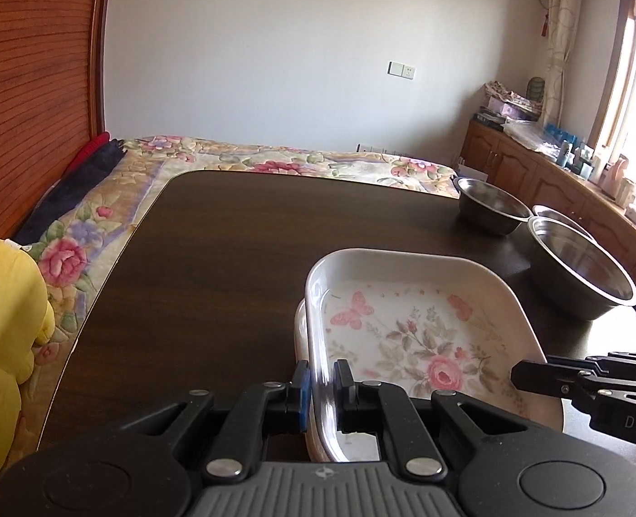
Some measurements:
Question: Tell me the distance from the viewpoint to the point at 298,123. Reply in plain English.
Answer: 1.98 m.

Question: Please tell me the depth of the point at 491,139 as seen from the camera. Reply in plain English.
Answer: I'd say 1.85 m.

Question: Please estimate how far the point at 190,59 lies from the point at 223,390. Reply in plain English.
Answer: It comes to 2.04 m.

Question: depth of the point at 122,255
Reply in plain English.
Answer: Close to 0.28 m.

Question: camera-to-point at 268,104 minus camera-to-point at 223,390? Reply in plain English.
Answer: Roughly 1.70 m.

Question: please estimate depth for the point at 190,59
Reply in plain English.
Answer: Roughly 1.64 m from the viewpoint.

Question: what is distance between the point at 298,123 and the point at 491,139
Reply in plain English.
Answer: The distance is about 1.20 m.

